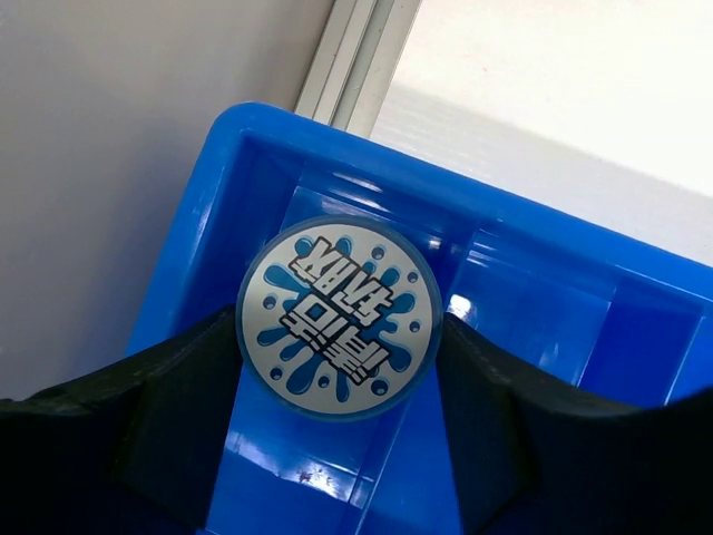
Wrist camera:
Question: Is the blue tray at column 535, row 301 positioned less than 240 mm from the arm's fingertips? Yes or no?
Answer: Yes

Question: Distance between end-effector fingertips and the round blue-white pot at column 340, row 318 (millimeters)? Digits only.
Answer: 23

